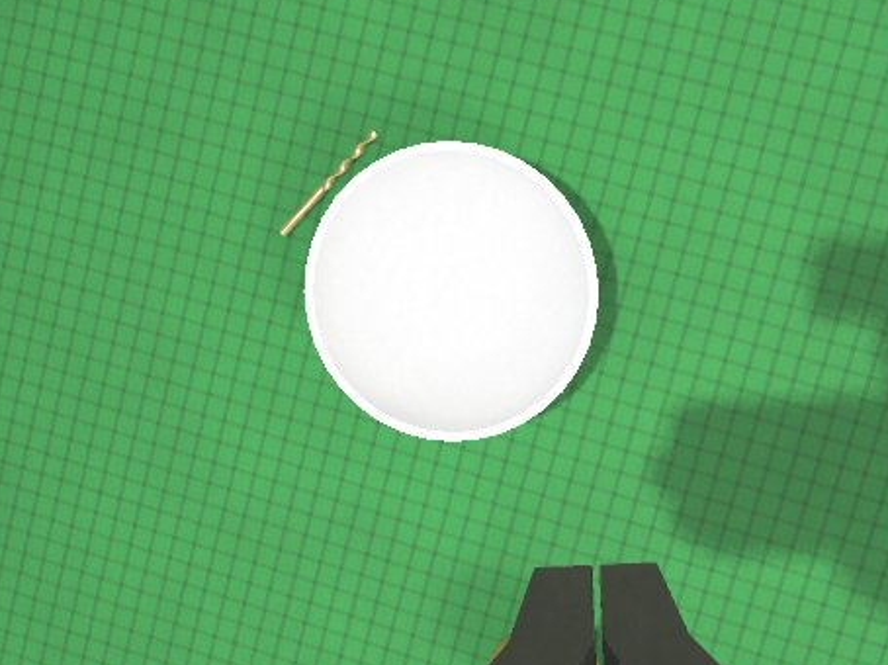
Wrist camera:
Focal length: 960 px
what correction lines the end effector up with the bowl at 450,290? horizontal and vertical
Left 5 cm / up 3 cm
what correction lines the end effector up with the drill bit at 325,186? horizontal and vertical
Left 10 cm / up 6 cm
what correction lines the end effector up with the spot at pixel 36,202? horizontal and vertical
Left 22 cm / up 6 cm
